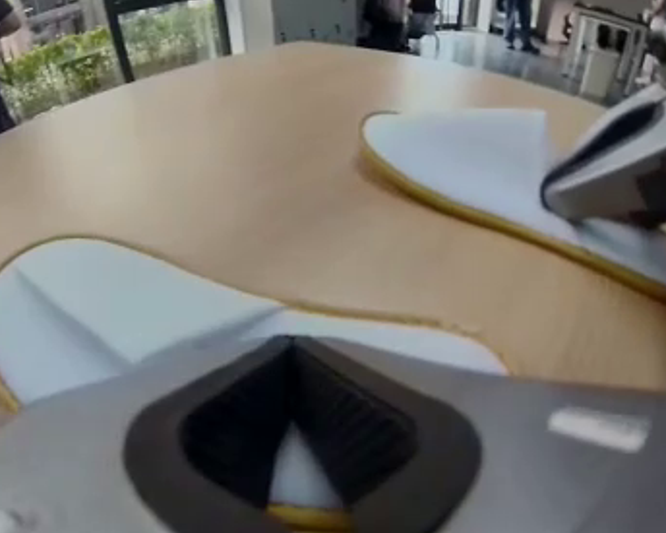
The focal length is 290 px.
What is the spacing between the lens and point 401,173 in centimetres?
19.0

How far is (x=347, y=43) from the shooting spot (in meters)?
1.929

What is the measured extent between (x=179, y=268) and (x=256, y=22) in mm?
2196

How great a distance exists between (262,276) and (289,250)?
0.021m

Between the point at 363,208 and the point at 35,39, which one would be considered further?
the point at 35,39

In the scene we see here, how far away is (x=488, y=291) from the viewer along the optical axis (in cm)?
13.7

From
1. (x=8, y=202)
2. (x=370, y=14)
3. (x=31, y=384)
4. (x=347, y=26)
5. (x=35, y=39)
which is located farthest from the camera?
(x=370, y=14)

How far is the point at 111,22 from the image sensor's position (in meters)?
1.130

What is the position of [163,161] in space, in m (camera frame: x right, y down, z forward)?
(-0.148, -0.087, 0.214)

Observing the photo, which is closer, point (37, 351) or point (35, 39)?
point (37, 351)

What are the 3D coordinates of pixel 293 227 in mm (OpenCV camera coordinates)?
(-22, -22, 164)

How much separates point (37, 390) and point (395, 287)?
16.7 centimetres

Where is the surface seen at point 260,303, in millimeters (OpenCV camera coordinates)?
(-32, 17, 131)

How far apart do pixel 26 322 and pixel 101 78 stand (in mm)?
2379

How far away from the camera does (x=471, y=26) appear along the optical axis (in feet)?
14.178

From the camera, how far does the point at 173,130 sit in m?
0.258

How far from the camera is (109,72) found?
139.1 cm

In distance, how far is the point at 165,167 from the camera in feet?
0.681

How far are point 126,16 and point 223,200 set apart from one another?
7.685 ft

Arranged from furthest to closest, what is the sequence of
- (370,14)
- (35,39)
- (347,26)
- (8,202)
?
(370,14) > (347,26) > (35,39) > (8,202)

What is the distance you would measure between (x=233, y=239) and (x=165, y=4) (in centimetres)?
243.2

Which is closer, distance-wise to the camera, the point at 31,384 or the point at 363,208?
the point at 31,384

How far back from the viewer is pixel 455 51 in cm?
274.1
